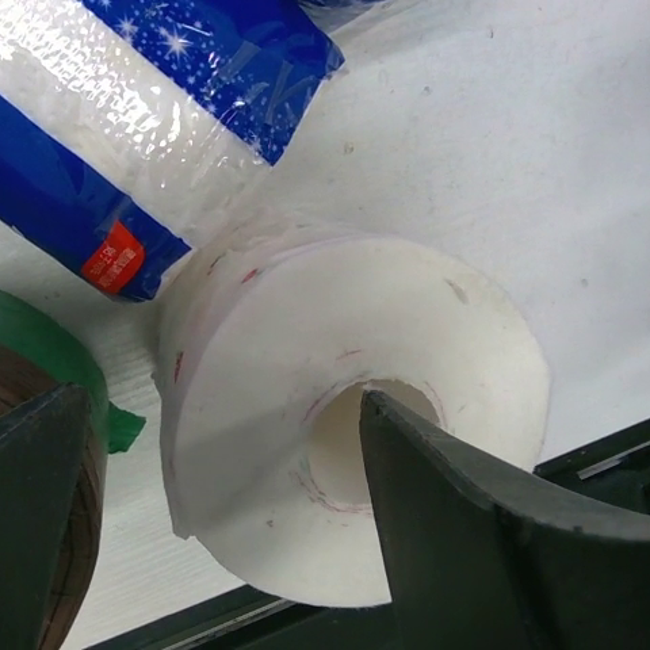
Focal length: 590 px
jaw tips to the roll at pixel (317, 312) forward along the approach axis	17 millimetres
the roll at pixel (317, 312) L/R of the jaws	right
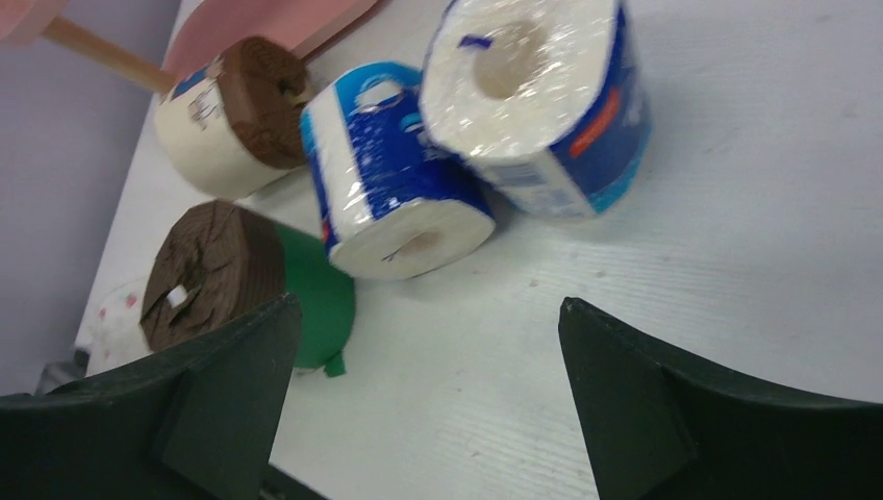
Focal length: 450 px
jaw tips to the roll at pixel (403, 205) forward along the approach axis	95 millimetres
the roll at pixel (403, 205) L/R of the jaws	left
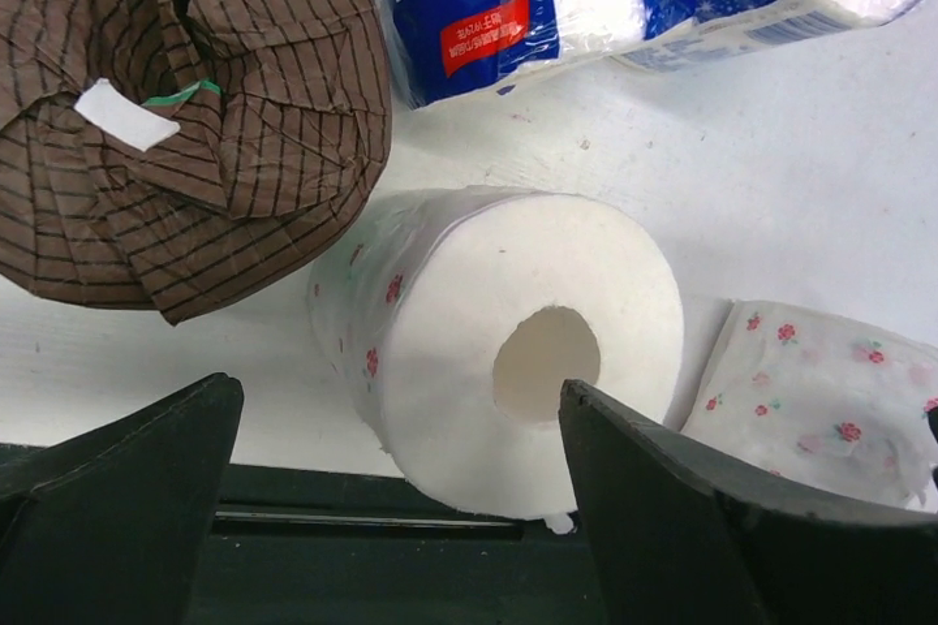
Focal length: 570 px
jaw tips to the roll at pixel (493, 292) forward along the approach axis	29 millimetres
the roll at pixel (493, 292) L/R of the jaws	right
